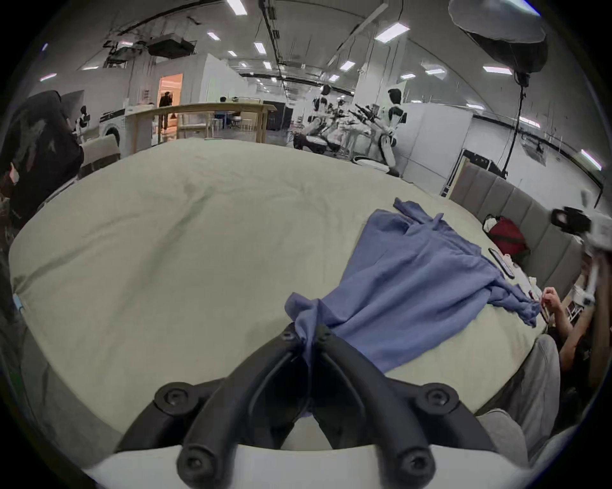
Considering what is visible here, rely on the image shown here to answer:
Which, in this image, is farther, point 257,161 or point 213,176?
point 257,161

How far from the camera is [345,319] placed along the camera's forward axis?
140mm

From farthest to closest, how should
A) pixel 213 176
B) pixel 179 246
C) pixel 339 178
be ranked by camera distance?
1. pixel 339 178
2. pixel 213 176
3. pixel 179 246

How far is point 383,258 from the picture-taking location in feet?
0.778

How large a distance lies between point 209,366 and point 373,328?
0.444 feet

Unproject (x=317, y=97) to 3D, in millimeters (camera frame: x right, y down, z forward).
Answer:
(226, -2933, 2807)

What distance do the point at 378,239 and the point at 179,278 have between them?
0.281m

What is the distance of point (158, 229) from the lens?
192 millimetres

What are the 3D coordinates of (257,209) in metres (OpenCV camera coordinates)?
(-0.080, -0.059, 0.285)

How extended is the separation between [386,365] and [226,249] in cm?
20.0

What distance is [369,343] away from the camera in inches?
5.15

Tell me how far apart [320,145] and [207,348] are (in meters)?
3.866

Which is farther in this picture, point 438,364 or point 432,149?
point 432,149

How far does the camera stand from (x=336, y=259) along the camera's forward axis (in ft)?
0.740

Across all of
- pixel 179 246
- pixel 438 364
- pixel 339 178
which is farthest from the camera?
pixel 339 178

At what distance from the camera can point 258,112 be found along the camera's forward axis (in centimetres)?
139.2

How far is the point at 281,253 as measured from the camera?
8.34 inches

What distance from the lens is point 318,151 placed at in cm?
342.7

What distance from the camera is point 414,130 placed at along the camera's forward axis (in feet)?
8.399

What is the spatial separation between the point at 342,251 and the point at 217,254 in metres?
0.157

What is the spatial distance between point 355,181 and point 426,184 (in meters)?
2.803

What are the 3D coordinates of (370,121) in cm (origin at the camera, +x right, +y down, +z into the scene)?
(83.1, -161.5, 190.5)
